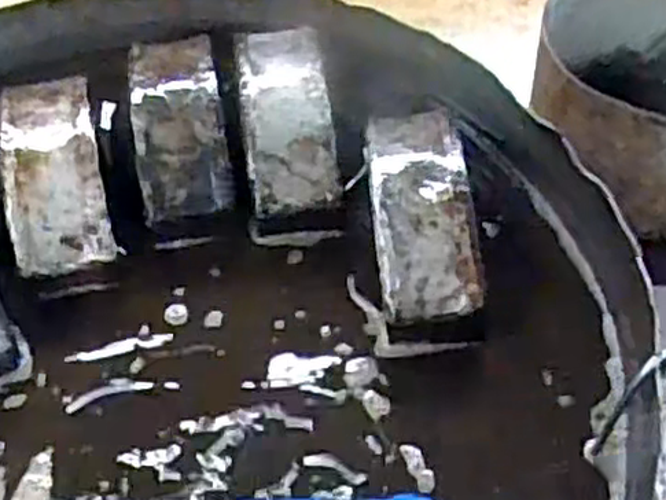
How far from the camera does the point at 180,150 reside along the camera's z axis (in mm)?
605

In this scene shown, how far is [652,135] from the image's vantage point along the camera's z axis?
92.6 cm

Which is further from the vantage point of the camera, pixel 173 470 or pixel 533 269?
pixel 533 269

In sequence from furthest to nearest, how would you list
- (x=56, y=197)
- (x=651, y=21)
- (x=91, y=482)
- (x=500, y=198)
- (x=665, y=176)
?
(x=651, y=21) > (x=665, y=176) > (x=500, y=198) > (x=56, y=197) > (x=91, y=482)

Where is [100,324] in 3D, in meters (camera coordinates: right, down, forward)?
(-0.149, 0.048, 0.587)

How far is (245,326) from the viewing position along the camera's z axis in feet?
1.915

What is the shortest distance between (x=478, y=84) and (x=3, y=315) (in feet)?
1.135

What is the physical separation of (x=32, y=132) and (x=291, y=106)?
0.172m

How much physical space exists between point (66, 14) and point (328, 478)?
398mm

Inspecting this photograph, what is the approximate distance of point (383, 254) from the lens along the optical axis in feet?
1.828

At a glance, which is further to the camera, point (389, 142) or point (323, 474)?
point (389, 142)

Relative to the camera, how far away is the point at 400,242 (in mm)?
558

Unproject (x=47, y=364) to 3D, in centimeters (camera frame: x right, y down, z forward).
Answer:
(-17.8, 7.2, 57.0)

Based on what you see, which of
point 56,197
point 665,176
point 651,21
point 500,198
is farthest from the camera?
point 651,21

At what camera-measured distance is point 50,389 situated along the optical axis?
1.834ft

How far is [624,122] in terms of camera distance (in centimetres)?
93.7

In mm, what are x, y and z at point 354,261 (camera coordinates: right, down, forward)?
(14, 8, 605)

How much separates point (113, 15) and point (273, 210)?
0.693ft

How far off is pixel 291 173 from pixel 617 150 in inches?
18.94

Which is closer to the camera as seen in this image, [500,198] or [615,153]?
[500,198]

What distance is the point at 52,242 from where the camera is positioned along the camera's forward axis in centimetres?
57.4

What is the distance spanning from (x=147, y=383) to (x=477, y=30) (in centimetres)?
80.8

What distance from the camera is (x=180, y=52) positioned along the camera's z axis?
2.127 ft
